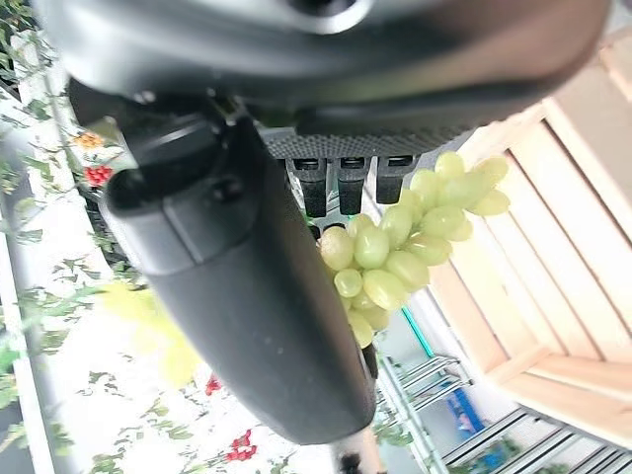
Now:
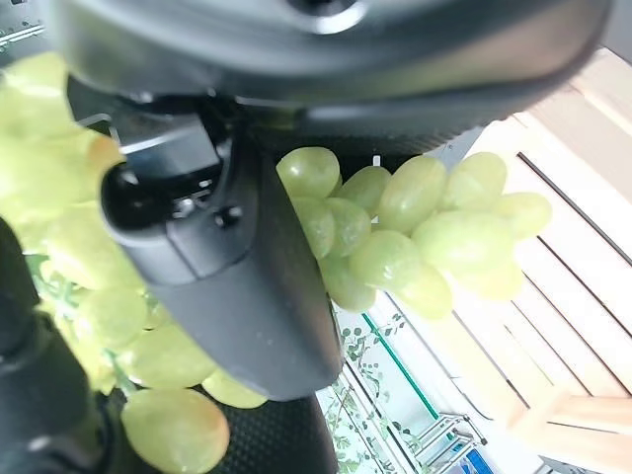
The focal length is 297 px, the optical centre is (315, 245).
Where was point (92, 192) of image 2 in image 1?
hidden
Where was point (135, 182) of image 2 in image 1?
on the gripper
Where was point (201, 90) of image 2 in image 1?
on the gripper
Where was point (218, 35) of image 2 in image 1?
on the gripper
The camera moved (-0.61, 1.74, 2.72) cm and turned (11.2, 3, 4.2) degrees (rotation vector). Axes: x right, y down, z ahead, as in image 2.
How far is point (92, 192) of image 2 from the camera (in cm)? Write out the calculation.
In image 1: hidden, so can't triangulate
Depth ≈ 9.7 cm
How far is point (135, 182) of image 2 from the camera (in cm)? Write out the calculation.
In image 1: it moves with the camera, so can't triangulate
Depth ≈ 5.7 cm
